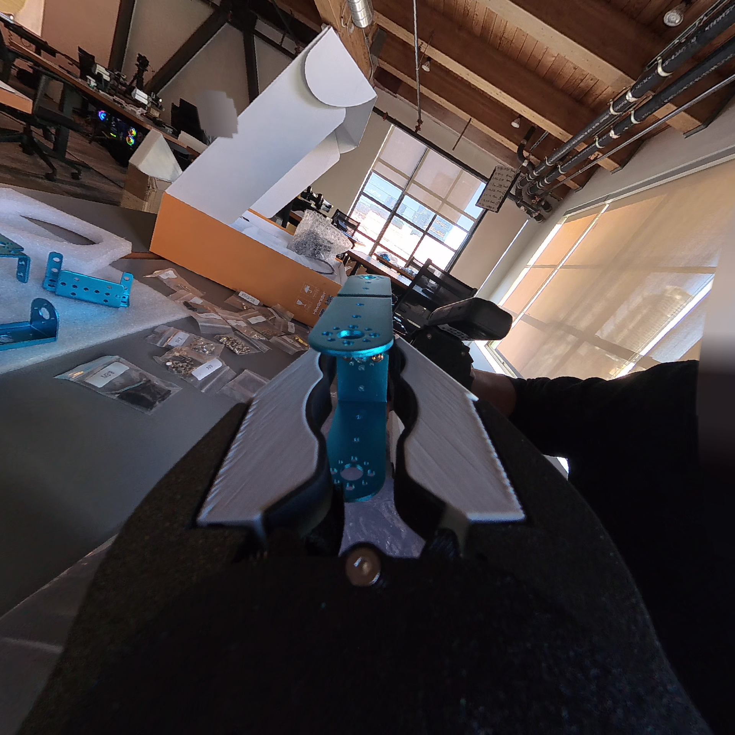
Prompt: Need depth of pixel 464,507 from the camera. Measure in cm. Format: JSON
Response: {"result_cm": 6.5}

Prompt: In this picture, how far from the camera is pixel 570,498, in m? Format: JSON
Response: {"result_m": 0.067}

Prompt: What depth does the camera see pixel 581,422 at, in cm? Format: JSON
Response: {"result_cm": 41.3}

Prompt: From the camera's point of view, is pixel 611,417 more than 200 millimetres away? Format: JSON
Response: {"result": true}

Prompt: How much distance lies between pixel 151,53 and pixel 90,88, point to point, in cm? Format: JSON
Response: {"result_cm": 402.3}

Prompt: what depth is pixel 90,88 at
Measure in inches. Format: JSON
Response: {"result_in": 97.3}

